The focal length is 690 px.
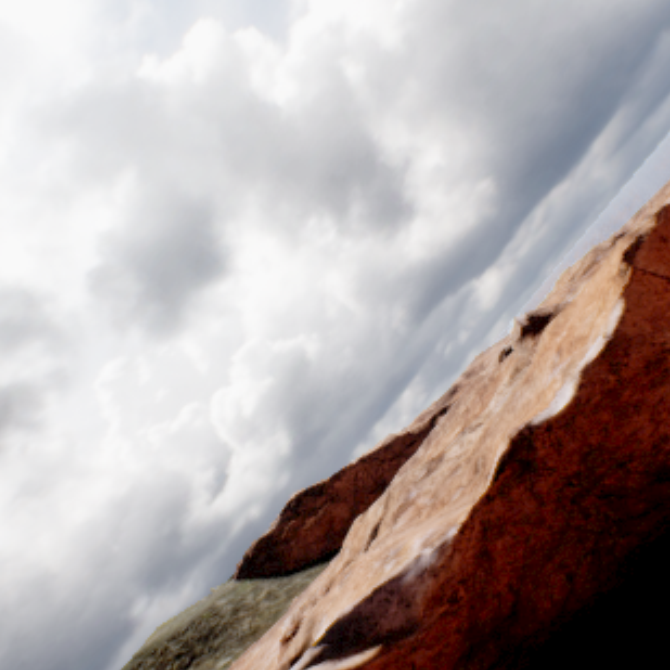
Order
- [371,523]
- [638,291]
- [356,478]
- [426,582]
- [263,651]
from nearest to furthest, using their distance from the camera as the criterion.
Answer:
[426,582] → [638,291] → [371,523] → [263,651] → [356,478]

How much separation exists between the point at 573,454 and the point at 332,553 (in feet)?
151

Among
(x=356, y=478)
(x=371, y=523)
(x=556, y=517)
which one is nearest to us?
(x=556, y=517)

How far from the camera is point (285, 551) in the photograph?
6717 centimetres

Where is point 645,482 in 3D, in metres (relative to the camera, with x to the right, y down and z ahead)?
(10.68, 5.15, 23.35)

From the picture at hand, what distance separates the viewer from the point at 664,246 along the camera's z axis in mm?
26339

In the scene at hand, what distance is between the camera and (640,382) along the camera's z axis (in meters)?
22.7

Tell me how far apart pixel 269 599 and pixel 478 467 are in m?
36.7

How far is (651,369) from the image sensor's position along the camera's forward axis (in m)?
22.8

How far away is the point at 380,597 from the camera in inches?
849

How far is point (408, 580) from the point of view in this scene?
21.4m

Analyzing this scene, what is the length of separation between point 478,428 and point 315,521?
38506 millimetres

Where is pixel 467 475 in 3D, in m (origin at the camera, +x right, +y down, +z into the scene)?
(5.71, 6.15, 29.35)

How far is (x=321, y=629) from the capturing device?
2234 cm

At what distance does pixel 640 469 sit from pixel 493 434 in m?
7.76

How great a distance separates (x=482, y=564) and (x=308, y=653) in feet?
19.9

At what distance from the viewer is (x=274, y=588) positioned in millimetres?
61648

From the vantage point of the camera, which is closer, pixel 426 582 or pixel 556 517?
pixel 426 582

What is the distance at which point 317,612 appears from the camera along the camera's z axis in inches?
984

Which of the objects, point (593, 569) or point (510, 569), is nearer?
point (510, 569)

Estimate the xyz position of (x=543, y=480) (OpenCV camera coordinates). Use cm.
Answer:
(682, 482, 2228)

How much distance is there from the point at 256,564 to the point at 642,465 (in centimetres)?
5164

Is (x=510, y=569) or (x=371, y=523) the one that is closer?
(x=510, y=569)
